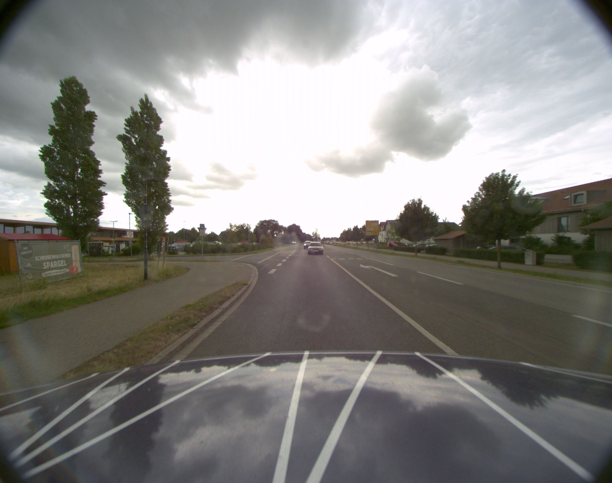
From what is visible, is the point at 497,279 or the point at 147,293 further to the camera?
the point at 497,279

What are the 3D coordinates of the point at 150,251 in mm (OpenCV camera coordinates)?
(-14395, 698, 19774)

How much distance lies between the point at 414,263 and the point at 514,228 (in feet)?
20.8

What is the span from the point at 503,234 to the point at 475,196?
3.18m

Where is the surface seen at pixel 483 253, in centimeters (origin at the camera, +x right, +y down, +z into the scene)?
(1938, 103, 2356)

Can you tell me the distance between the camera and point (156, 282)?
29.1 ft

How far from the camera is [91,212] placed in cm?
2080

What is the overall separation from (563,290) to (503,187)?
10.2 metres

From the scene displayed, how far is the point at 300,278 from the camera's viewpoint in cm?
969

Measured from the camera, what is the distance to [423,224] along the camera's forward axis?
82.8 feet

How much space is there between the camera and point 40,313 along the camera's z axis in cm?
505

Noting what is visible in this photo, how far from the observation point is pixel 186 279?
9889mm

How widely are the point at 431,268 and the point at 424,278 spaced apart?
12.5 ft

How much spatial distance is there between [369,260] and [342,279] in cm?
823

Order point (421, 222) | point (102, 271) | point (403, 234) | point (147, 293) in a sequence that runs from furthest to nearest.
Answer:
point (403, 234)
point (421, 222)
point (102, 271)
point (147, 293)

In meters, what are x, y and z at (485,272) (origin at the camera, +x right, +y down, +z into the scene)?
(8.73, 1.41, 10.51)

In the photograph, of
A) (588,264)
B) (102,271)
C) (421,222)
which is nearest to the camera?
(102,271)

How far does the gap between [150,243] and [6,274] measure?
8055mm

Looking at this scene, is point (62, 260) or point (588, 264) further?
point (588, 264)

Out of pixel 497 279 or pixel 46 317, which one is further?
pixel 497 279

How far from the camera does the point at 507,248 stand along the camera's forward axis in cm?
2143

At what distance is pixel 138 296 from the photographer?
22.7 ft

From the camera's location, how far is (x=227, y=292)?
6.94 m
